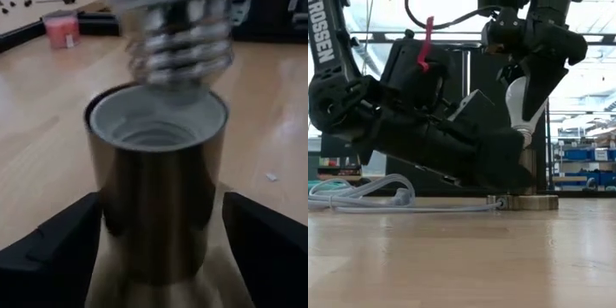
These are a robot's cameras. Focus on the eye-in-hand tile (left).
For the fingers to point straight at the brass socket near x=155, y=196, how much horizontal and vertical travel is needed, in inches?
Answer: Left by 0.2 inches; up by 0.7 inches.
